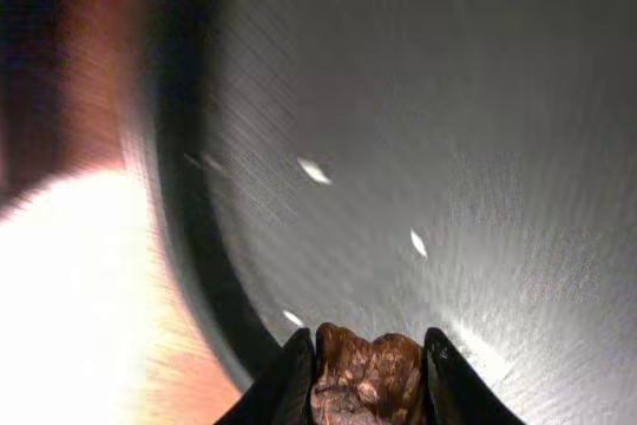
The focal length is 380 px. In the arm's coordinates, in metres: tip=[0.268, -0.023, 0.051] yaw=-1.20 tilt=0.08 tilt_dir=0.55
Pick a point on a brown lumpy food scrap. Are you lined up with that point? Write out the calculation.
Brown lumpy food scrap: at (370, 381)
Going straight down, the gripper lands at: (369, 349)
Gap right in the image ≈ 0.001 m
Gap up in the image ≈ 0.004 m
Image right, in the arm's axes = (cos(yaw), sin(yaw)) = (cos(-1.20), sin(-1.20)) = (0.362, -0.932)
Image up, in the arm's axes = (-sin(yaw), cos(yaw)) = (0.932, 0.362)
Move = gap right × image right + gap up × image up = 0.001 × (0.362, -0.932) + 0.004 × (0.932, 0.362) = (0.004, 0.001) m
Target = tip + move = (0.268, -0.023) + (0.004, 0.001) = (0.272, -0.022) m
Distance to move = √(0.004² + 0.001²) = 0.004 m
Lined up (within 0.02 m)? 0.004 < 0.02, so yes
